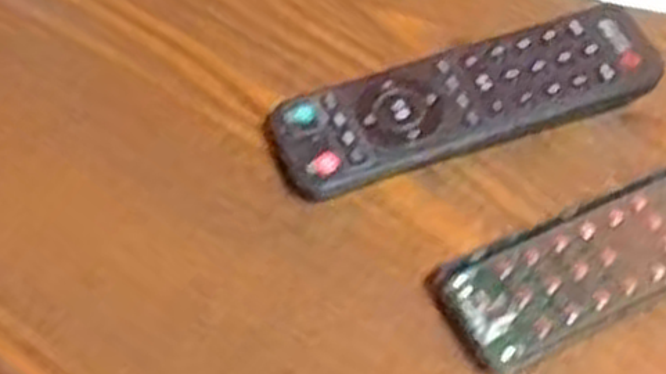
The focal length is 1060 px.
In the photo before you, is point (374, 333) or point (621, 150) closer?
point (374, 333)

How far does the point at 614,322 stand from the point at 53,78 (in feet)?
0.81

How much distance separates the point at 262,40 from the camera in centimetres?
45.1

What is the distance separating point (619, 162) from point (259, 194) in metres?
0.14

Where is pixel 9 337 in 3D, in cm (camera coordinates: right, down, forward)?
(-11.3, 5.2, 37.3)

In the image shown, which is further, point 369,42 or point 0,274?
point 369,42

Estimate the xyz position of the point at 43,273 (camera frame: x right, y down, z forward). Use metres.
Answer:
(-0.106, 0.031, 0.390)

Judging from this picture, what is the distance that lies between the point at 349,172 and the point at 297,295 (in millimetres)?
50

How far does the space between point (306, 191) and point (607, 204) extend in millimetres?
111

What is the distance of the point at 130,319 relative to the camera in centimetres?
37.8

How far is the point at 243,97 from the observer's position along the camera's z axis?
0.43 meters

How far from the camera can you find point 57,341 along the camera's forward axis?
1.225 ft

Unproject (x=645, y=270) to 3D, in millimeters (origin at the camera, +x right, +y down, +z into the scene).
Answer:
(111, 29, 378)

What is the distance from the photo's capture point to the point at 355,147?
0.40 metres

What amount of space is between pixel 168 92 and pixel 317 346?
0.430 ft

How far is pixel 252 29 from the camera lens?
453 millimetres

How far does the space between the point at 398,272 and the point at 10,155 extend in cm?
16.0

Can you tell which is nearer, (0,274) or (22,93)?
(0,274)

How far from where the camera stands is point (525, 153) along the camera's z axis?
424mm

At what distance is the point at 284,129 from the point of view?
40.4cm

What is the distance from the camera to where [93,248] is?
0.40 metres
